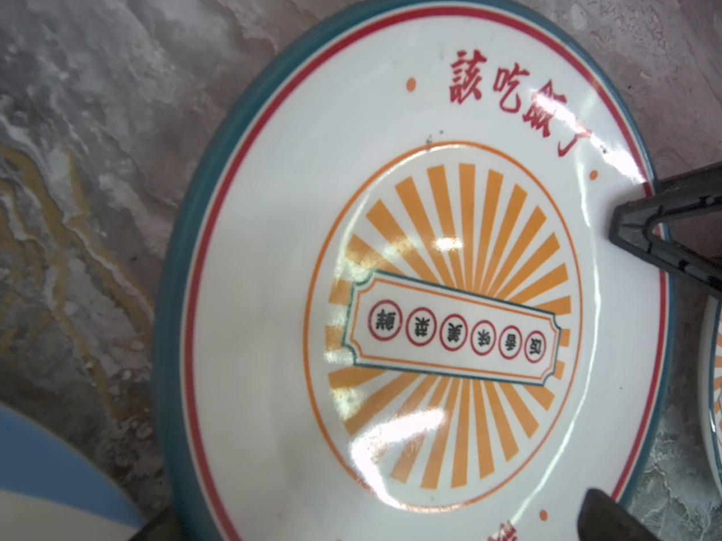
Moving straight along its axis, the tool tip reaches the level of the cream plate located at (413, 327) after 51 mm.
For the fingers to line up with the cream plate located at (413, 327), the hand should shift 9 mm to the right.
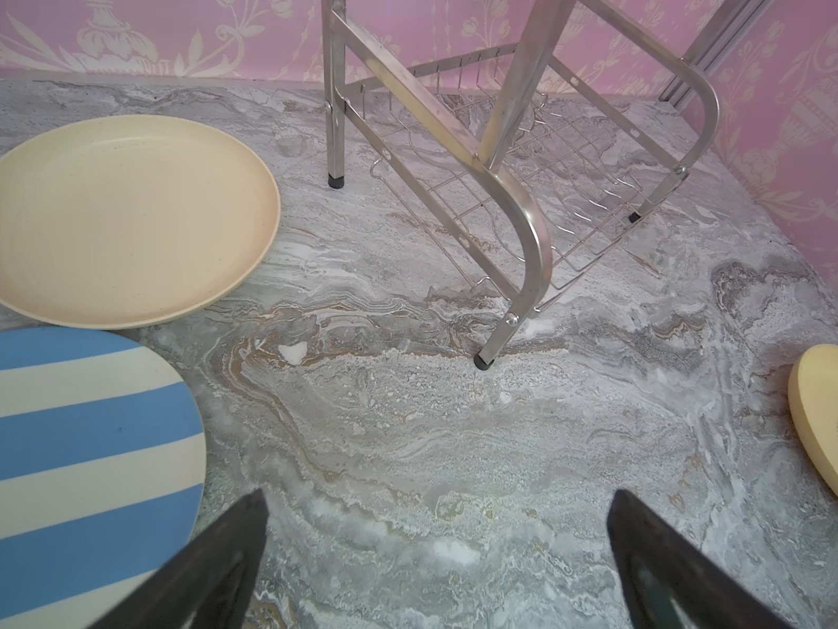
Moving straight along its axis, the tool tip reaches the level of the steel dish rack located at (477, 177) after 158 mm.
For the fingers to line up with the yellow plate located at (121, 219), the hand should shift 256 mm to the left.
